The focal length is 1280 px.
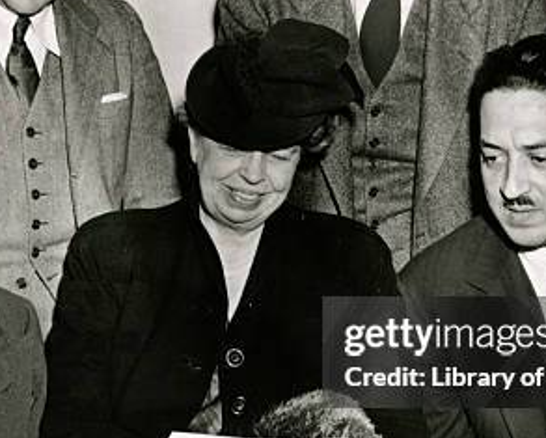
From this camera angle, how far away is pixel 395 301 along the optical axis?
2.49 meters

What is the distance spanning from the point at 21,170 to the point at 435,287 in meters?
0.97

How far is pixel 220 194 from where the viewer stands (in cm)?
240

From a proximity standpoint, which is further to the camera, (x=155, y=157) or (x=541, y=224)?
(x=155, y=157)

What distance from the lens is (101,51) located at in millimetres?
2970

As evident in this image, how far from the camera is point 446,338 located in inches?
101

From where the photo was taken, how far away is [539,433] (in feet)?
8.18

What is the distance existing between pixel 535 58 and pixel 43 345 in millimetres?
1113

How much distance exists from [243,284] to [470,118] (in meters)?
0.77

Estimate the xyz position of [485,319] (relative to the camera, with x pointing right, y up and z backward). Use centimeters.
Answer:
(42, -20, -257)

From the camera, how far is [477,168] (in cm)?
296

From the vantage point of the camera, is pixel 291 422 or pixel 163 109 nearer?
pixel 291 422

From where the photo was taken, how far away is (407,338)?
98.4 inches

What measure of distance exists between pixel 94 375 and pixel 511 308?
0.85 meters

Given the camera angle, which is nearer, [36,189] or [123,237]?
[123,237]

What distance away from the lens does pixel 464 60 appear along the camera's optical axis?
9.51 ft

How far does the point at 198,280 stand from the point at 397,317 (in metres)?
0.40

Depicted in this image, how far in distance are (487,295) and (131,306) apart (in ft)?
2.35

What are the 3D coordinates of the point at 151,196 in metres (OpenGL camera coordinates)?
(-0.28, 0.05, -2.99)

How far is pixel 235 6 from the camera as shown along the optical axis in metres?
3.04

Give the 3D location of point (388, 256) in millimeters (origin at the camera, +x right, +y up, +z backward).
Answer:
(225, -73, -2511)
